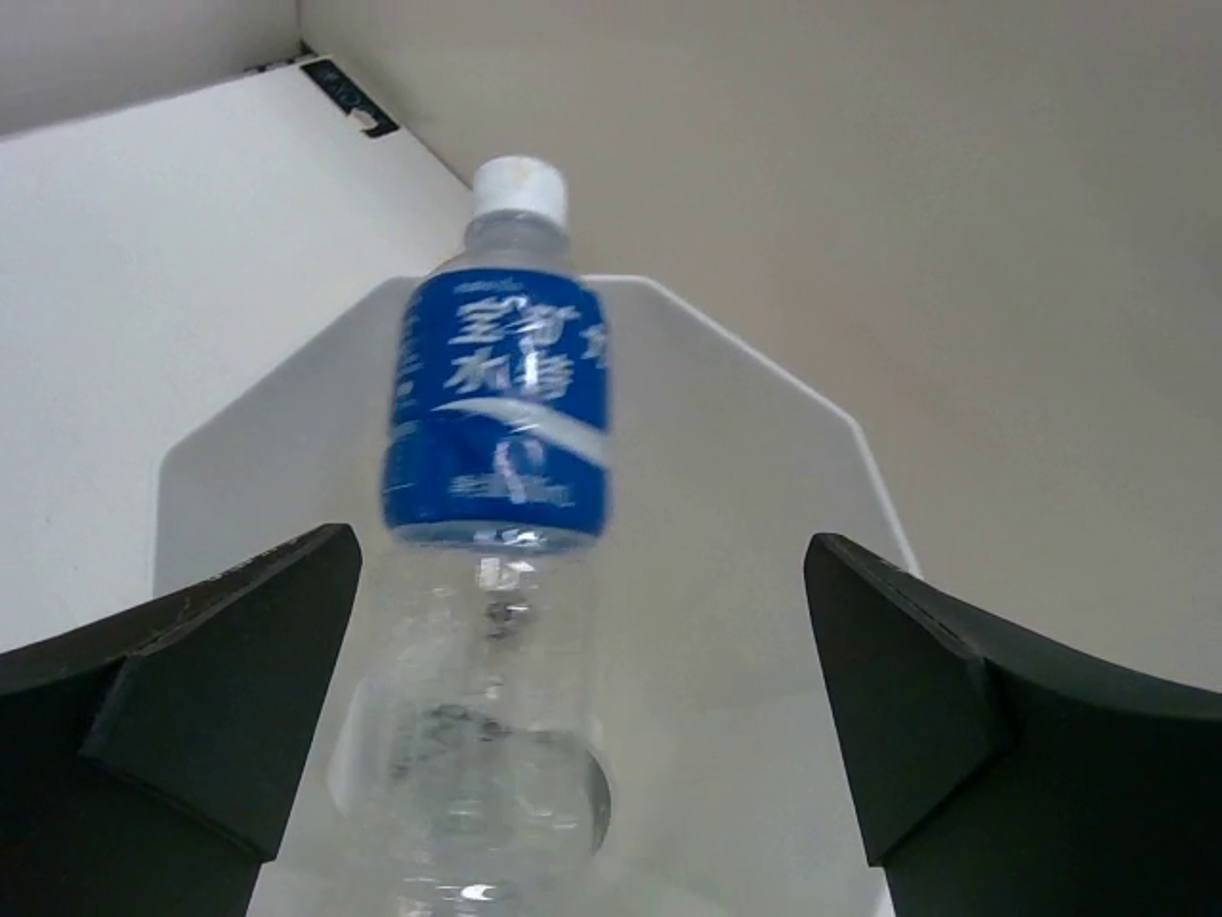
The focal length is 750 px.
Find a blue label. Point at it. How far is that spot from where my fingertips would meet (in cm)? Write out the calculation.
Where the fingertips would meet: pixel (579, 553), depth ~ 14.9 cm
Blue label: pixel (499, 415), depth ~ 17.7 cm
Forward = object depth - fingertip depth = 17.7 - 14.9 = 2.8 cm
Right of the fingertips ~ -2.0 cm
Down from the fingertips ~ -2.9 cm
Total distance = sqrt(forward**2 + right**2 + down**2) = sqrt(2.8**2 + (-2.0)**2 + (-2.9)**2) = 4.5 cm
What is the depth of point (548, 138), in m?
0.558
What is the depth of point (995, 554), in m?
0.490
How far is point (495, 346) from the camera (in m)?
0.184
